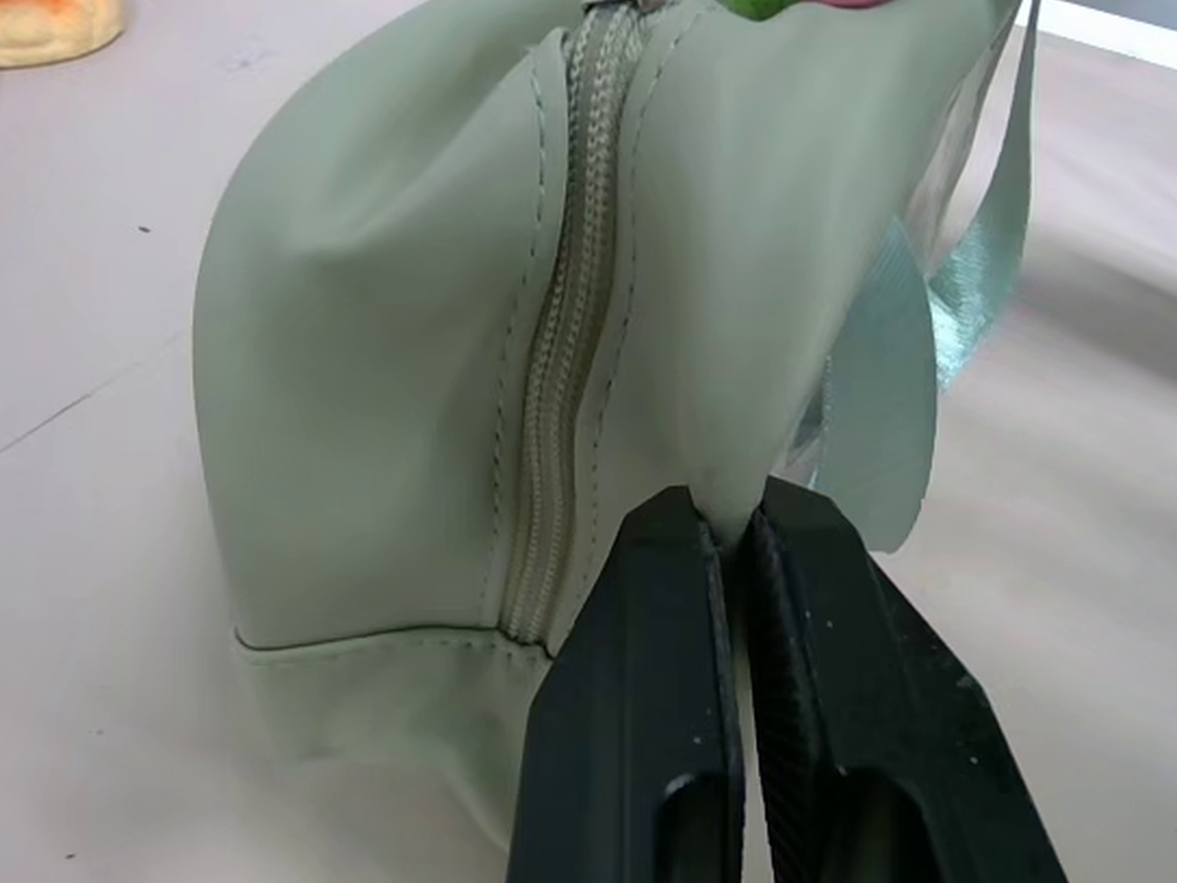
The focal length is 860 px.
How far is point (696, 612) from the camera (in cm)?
6.8
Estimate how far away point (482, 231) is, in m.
0.093
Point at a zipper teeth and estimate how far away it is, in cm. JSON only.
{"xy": [608, 46], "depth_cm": 8.9}
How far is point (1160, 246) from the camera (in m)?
0.389
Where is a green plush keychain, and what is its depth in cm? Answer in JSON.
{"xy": [761, 3], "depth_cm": 10.4}
